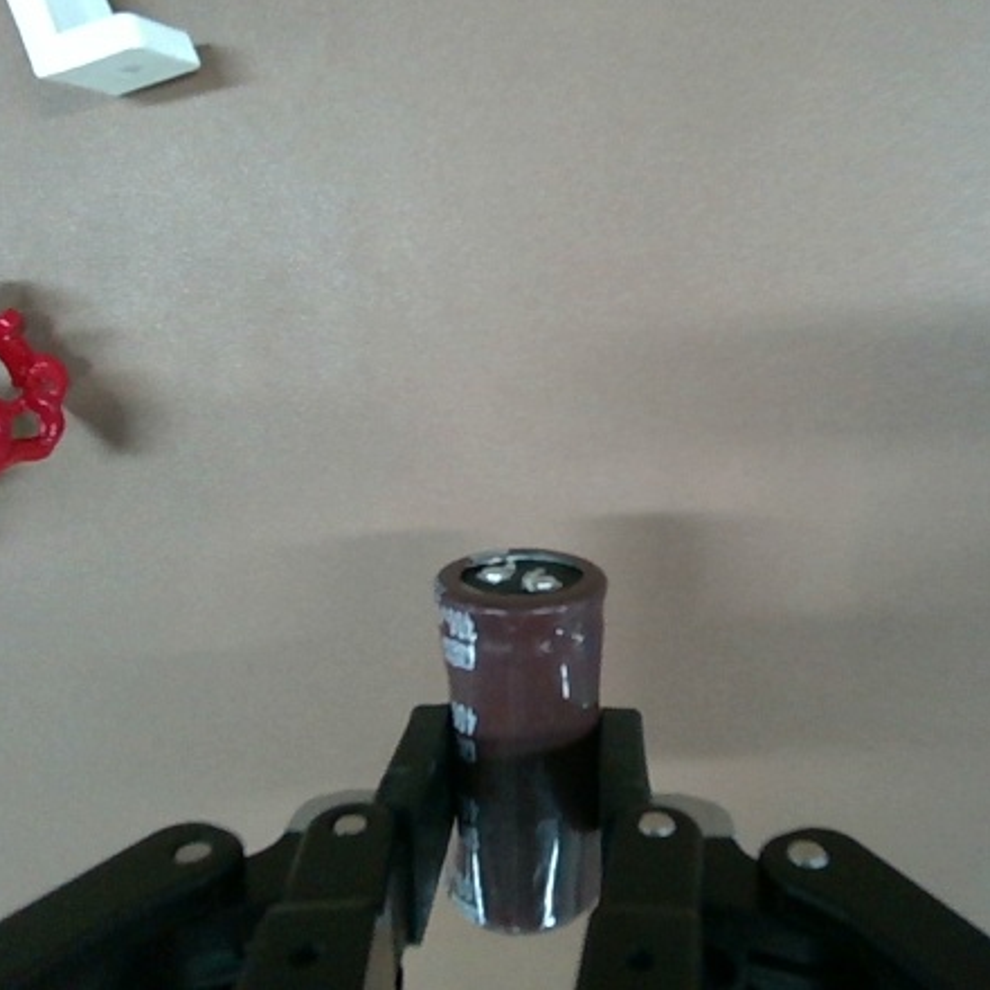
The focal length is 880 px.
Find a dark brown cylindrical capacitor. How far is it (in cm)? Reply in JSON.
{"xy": [518, 608], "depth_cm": 13.9}
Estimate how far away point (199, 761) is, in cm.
23.7
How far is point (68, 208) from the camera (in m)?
0.211
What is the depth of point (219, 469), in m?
0.221
